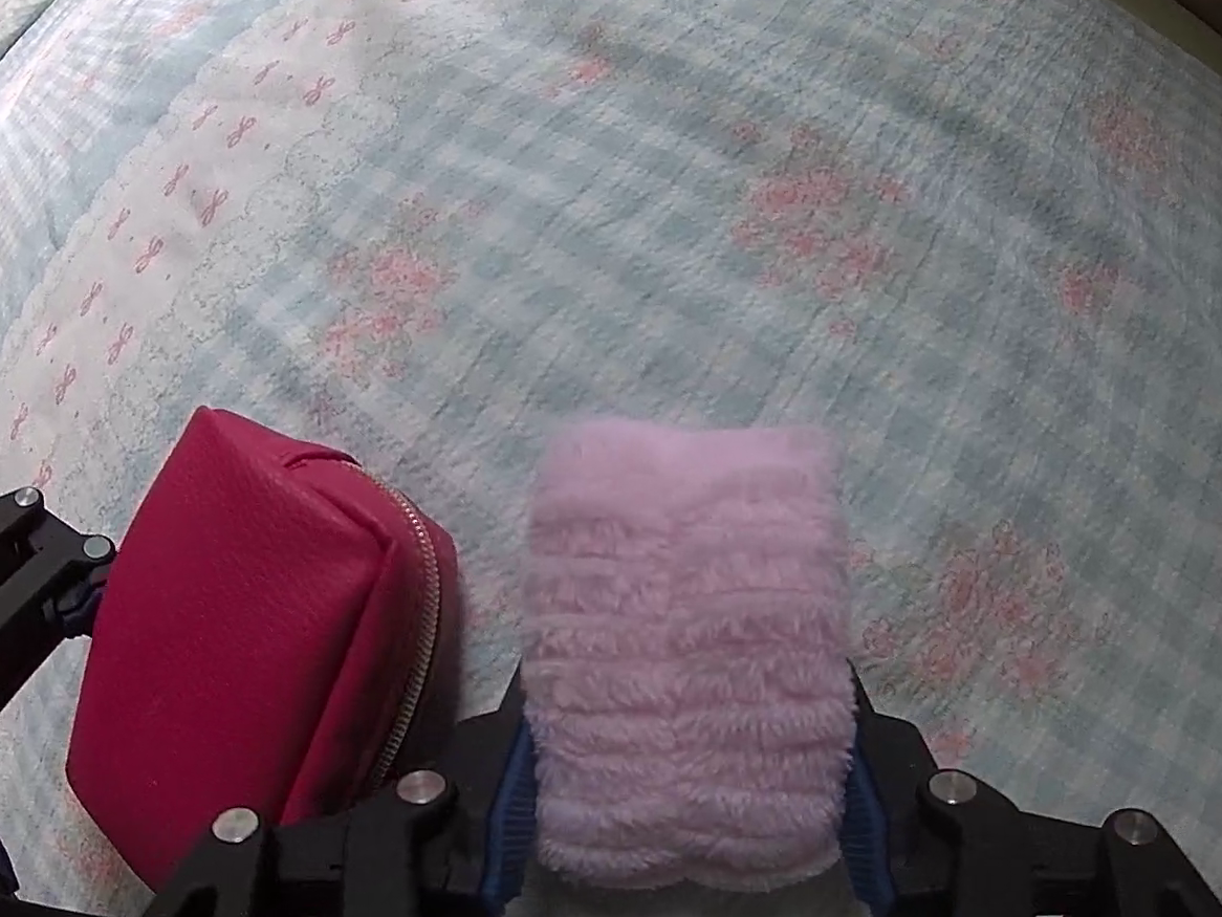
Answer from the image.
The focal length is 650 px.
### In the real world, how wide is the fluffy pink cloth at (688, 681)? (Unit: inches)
about 1.9 in

